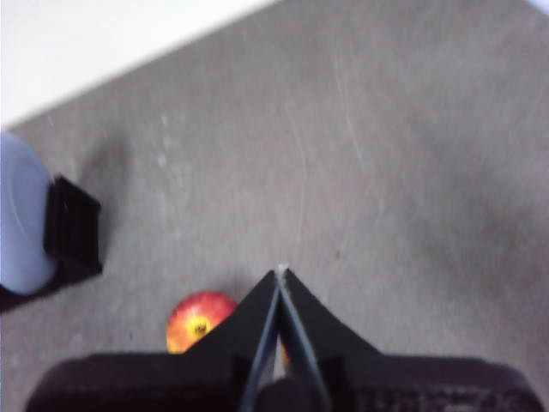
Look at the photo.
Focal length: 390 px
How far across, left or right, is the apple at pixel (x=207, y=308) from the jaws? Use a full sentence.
Taken left-right from the claw, the apple at pixel (x=207, y=308) is located 2.7 inches left.

